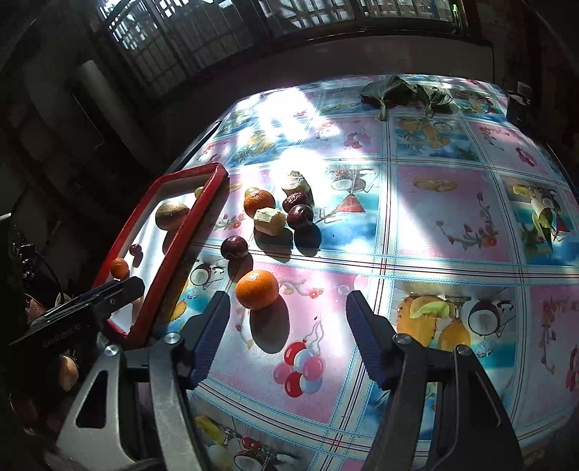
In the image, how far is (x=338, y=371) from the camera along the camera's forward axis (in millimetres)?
142

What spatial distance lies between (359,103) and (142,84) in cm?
216.8

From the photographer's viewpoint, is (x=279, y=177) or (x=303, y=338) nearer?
(x=303, y=338)

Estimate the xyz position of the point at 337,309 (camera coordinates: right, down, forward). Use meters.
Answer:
(0.041, 0.057, 0.172)

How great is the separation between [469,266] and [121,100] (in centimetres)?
225.9

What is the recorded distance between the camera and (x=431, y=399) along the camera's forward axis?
0.332 ft

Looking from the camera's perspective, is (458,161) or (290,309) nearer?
(290,309)

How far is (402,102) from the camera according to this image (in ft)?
1.092

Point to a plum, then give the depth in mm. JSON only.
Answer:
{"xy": [234, 247], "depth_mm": 226}

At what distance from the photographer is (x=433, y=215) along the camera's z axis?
0.186 meters

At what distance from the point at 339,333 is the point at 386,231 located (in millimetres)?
104

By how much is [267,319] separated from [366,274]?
3.73 inches

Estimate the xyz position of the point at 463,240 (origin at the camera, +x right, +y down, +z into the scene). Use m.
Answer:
(0.165, 0.001, 0.159)

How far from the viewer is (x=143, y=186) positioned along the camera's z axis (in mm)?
1380

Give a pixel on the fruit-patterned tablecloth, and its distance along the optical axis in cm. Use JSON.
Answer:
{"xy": [452, 217], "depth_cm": 17.7}

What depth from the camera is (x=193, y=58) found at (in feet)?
3.930

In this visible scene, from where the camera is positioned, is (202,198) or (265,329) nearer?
(265,329)

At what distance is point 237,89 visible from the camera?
123.3 centimetres

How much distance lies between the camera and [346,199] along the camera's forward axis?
23.7cm

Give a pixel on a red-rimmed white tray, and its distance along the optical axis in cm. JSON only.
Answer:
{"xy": [188, 225], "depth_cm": 27.8}
